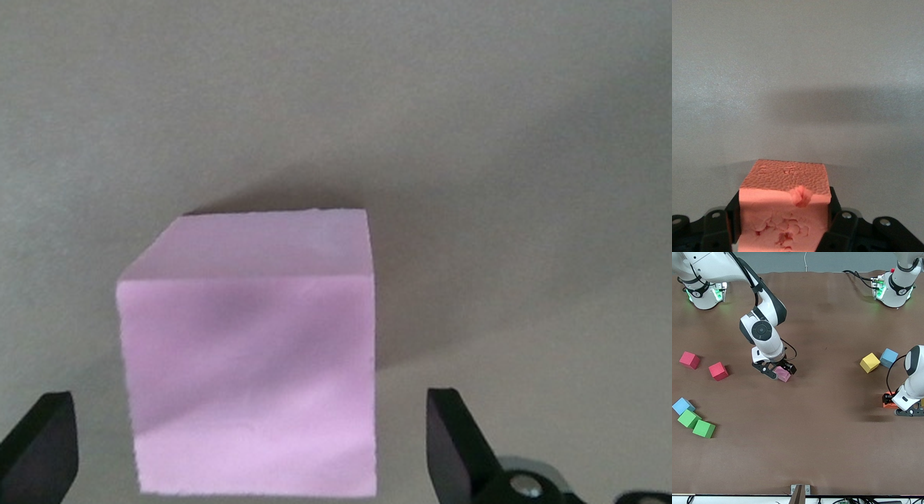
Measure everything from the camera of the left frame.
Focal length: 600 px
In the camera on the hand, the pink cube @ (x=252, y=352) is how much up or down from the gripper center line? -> 2.5 centimeters up
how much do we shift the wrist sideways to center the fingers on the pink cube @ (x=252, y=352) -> 0.2 centimeters to the right
